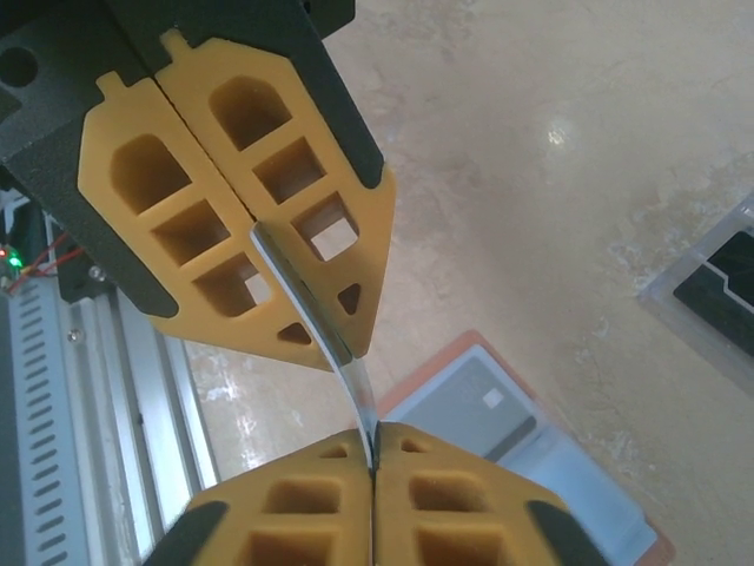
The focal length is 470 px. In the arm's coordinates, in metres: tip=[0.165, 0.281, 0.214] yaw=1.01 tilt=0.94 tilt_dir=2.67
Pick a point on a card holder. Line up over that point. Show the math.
Card holder: at (564, 484)
Spot straight below the gripper: (420, 492)
Error right in the image ≈ 0.080 m
Error up in the image ≈ 0.003 m
Image right, in the arm's axes = (cos(yaw), sin(yaw)) = (cos(1.01), sin(1.01)) = (0.532, 0.847)
Image up, in the arm's axes = (-sin(yaw), cos(yaw)) = (-0.847, 0.532)
Move = error right * image right + error up * image up = 0.080 * (0.532, 0.847) + 0.003 * (-0.847, 0.532) = (0.040, 0.069) m
Goal = tip + move = (0.165, 0.281) + (0.040, 0.069) = (0.205, 0.350) m
Length of the move = sqrt(0.040^2 + 0.069^2) = 0.080 m
Already lined up (within 0.02 m)? 0.080 >= 0.02, so no
